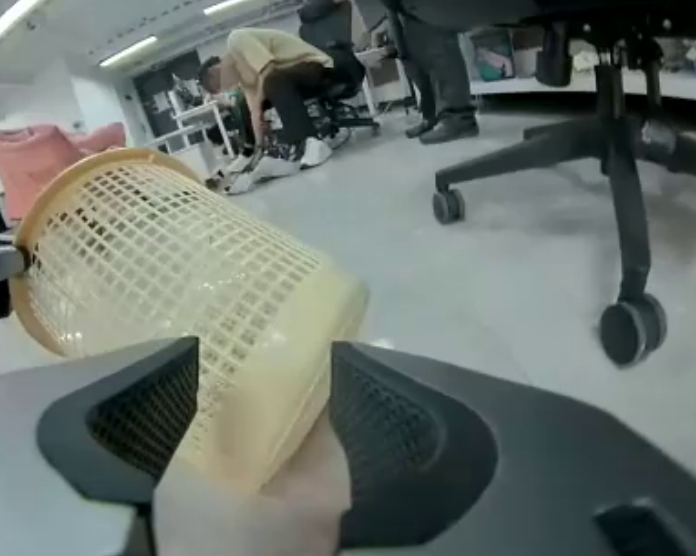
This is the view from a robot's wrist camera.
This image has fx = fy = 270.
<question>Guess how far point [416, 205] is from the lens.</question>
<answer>Approx. 0.69 metres.</answer>
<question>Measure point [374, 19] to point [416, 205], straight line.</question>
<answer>Approx. 3.23 metres.</answer>
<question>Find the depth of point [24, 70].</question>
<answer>Approx. 1.57 metres.</answer>
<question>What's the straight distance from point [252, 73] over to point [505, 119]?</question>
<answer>Approx. 1.41 metres.</answer>
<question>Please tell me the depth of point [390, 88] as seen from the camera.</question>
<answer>Approx. 3.54 metres.</answer>
